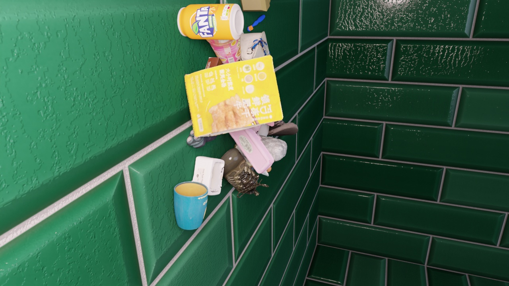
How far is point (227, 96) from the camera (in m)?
0.863
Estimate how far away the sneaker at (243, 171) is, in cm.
116.5
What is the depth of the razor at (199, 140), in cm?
100.4
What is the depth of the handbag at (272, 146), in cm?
129.6
